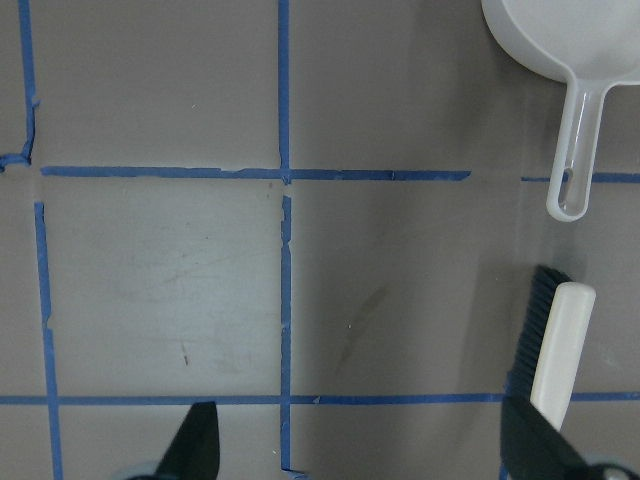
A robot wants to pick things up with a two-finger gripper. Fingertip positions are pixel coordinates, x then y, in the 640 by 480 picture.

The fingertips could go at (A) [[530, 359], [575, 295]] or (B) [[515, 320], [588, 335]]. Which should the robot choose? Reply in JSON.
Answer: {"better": "B", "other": "too_narrow"}

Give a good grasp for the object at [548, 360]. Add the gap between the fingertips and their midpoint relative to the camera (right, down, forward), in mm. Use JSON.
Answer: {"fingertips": [[509, 332], [585, 356]], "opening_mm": 86, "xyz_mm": [226, 103, 466]}

